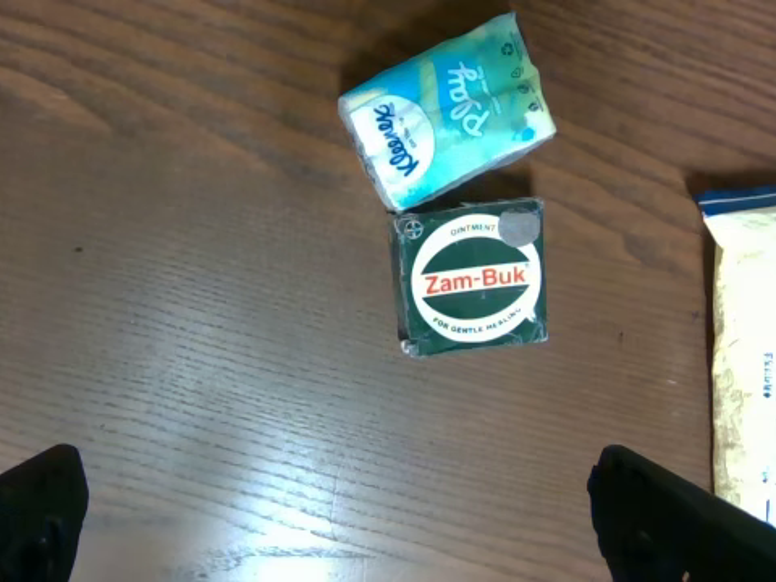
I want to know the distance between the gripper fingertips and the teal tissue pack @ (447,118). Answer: ~15.4 centimeters
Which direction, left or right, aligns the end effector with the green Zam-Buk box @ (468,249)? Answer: right
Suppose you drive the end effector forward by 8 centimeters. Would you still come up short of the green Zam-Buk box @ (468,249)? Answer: yes
